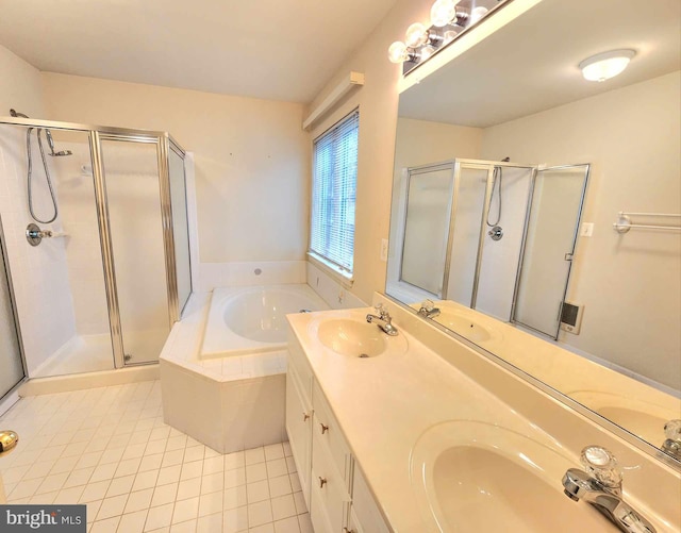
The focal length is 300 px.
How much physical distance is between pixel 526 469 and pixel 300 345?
0.85 meters

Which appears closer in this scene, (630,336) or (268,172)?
(630,336)

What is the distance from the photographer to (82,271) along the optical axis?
2693 mm

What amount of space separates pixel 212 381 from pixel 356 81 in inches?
77.2

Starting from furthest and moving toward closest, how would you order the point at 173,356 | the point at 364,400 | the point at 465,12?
the point at 173,356, the point at 465,12, the point at 364,400

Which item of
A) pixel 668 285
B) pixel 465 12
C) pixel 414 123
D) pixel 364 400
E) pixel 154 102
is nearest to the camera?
pixel 668 285

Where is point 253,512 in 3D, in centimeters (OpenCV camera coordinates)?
(-40, 115, 139)

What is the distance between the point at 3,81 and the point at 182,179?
3.85 ft

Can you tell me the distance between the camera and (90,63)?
2207 mm

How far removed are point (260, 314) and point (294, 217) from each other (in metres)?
1.08

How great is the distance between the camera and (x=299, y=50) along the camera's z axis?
197 centimetres

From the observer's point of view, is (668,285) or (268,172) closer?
(668,285)

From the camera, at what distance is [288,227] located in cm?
323

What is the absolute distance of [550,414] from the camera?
2.59ft

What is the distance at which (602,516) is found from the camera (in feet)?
1.89

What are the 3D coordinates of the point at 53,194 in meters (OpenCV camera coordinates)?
(-2.40, -0.61, 2.49)

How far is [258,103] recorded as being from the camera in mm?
2883

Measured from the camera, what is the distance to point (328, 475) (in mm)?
972

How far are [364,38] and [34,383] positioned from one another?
322 cm

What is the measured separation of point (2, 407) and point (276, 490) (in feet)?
6.25

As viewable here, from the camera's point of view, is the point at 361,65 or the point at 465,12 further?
the point at 361,65

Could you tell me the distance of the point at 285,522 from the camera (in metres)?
1.35

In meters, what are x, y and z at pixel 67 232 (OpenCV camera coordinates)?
(-2.39, -0.30, 2.60)
